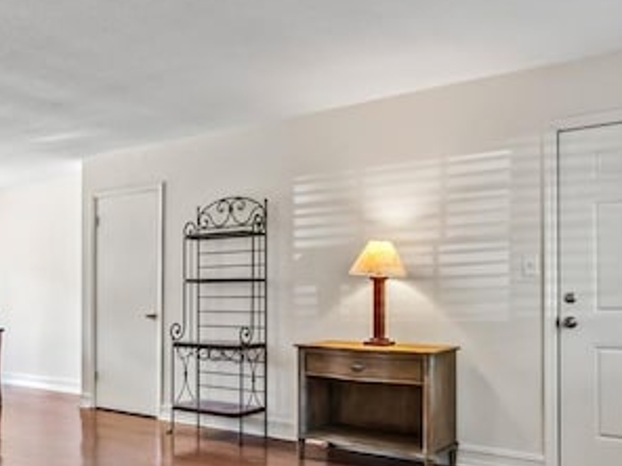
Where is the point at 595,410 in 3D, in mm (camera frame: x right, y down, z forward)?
(1526, 989, 4160)

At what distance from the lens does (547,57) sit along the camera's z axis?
4293 millimetres

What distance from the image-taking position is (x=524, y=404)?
14.3ft

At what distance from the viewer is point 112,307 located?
6222 mm

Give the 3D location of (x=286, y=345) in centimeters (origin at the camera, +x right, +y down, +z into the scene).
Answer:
(-19, 84, 522)

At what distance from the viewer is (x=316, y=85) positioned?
4.56 m

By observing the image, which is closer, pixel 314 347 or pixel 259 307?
pixel 314 347

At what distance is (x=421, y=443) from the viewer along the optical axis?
4291mm

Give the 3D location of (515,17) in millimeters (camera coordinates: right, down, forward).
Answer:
(929, -1001, 3650)

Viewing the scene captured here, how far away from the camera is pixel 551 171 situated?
4.37 meters

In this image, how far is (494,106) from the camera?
4.57 metres

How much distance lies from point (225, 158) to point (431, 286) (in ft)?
6.41

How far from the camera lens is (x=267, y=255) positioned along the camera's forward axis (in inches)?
212

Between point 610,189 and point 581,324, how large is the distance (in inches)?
29.5

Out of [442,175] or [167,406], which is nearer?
[442,175]

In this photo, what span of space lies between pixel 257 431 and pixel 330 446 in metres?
0.77

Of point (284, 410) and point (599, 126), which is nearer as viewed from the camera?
point (599, 126)

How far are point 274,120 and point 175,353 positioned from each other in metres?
2.07

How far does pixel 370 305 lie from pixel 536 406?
1178 mm

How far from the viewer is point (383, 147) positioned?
16.2 feet

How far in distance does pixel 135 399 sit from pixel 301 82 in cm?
319
